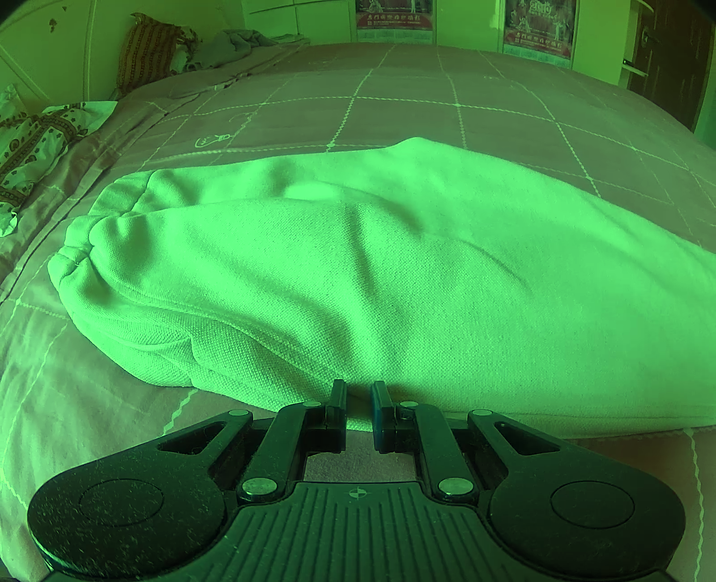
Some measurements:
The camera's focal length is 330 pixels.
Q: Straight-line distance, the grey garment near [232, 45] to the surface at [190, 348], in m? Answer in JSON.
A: {"estimate_m": 1.139}
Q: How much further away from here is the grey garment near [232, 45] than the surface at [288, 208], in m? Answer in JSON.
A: {"estimate_m": 0.585}
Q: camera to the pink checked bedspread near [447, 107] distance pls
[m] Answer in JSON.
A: {"estimate_m": 0.387}
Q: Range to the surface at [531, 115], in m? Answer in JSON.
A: {"estimate_m": 0.370}
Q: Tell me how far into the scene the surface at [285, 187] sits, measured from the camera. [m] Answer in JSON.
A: {"estimate_m": 0.266}
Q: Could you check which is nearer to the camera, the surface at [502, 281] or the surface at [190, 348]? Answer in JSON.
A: {"estimate": "surface at [190, 348]"}
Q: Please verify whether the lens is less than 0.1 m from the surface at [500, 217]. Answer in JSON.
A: {"estimate": false}
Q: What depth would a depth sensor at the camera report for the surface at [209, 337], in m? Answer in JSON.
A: {"estimate_m": 0.155}
